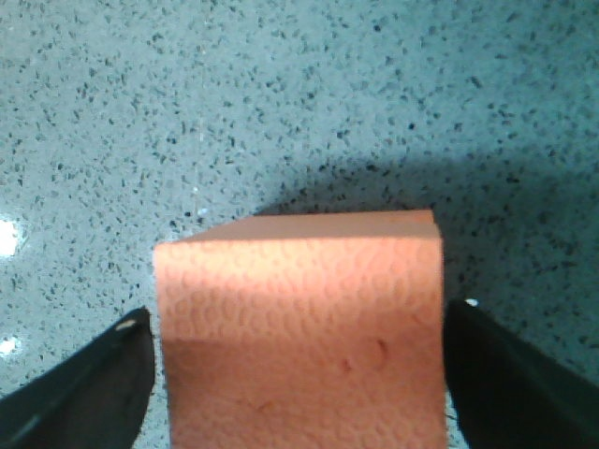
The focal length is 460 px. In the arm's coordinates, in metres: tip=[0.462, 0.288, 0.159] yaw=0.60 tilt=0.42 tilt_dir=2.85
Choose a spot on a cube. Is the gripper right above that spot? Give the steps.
Cube: pixel (300, 326)
Spot straight below the gripper: (308, 340)
Gap right in the picture ≈ 0.006 m
Gap up in the picture ≈ 0.010 m
Picture right, in the arm's axes = (cos(yaw), sin(yaw)) = (cos(0.60), sin(0.60)) = (0.825, 0.565)
Picture up, in the arm's axes = (-sin(yaw), cos(yaw)) = (-0.565, 0.825)
Move = gap right * picture right + gap up * picture up = 0.006 * (0.825, 0.565) + 0.010 * (-0.565, 0.825) = (-0.001, 0.012) m
Target = tip + move = (0.462, 0.288) + (-0.001, 0.012) = (0.461, 0.300) m
Length of the move = sqrt((-0.001)^2 + 0.012^2) = 0.012 m
Lined up (within 0.02 m)? 0.012 < 0.02, so yes
